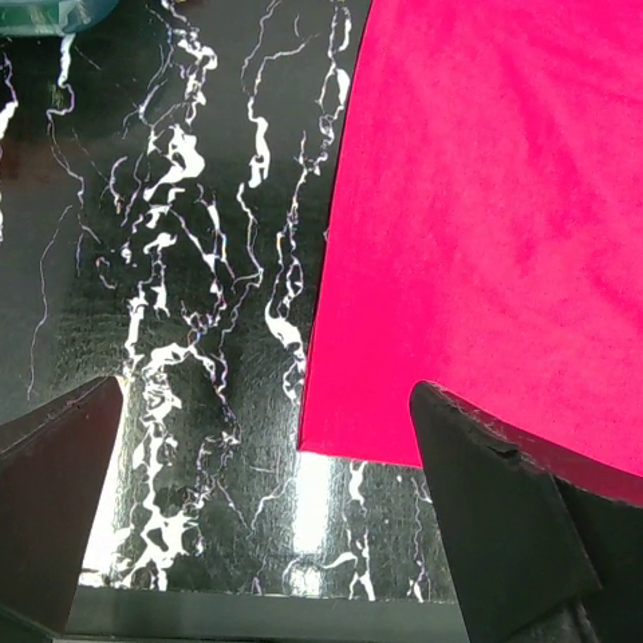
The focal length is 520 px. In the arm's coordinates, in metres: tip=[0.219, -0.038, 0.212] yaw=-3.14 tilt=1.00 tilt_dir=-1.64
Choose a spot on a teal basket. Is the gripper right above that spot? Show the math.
Teal basket: at (19, 23)
Spot straight below the gripper: (231, 393)
Error right in the image ≈ -0.140 m
Error up in the image ≈ 0.226 m
Image right, in the arm's axes = (cos(yaw), sin(yaw)) = (cos(-3.14), sin(-3.14)) = (-1.000, -0.002)
Image up, in the arm's axes = (-sin(yaw), cos(yaw)) = (0.002, -1.000)
Move = error right × image right + error up × image up = -0.140 × (-1.000, -0.002) + 0.226 × (0.002, -1.000) = (0.140, -0.226) m
New position = tip + move = (0.219, -0.038) + (0.140, -0.226) = (0.359, -0.264) m
Length of the move = √(0.140² + (-0.226)²) = 0.266 m
Lined up (within 0.02 m)? 0.266 ≥ 0.02, so no
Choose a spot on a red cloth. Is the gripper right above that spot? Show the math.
Red cloth: at (513, 260)
Spot straight below the gripper: (231, 393)
Error right in the image ≈ 0.205 m
Error up in the image ≈ 0.101 m
Image right, in the arm's axes = (cos(yaw), sin(yaw)) = (cos(-3.14), sin(-3.14)) = (-1.000, -0.002)
Image up, in the arm's axes = (-sin(yaw), cos(yaw)) = (0.002, -1.000)
Move = error right × image right + error up × image up = 0.205 × (-1.000, -0.002) + 0.101 × (0.002, -1.000) = (-0.205, -0.101) m
New position = tip + move = (0.219, -0.038) + (-0.205, -0.101) = (0.014, -0.139) m
Length of the move = √((-0.205)² + (-0.101)²) = 0.229 m
Lined up (within 0.02 m)? 0.229 ≥ 0.02, so no
